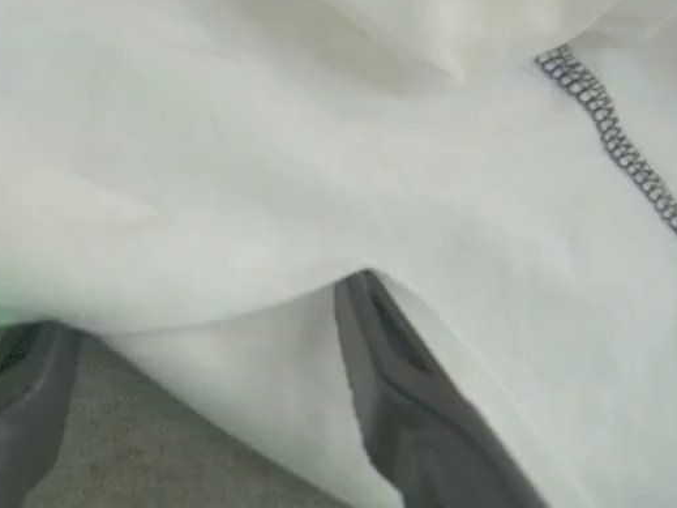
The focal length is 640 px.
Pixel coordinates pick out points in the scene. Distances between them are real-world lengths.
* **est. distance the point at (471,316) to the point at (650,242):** 6 cm
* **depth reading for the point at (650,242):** 17 cm
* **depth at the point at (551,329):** 15 cm
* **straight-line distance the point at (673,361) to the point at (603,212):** 4 cm
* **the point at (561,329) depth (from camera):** 15 cm
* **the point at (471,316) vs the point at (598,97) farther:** The point at (598,97)
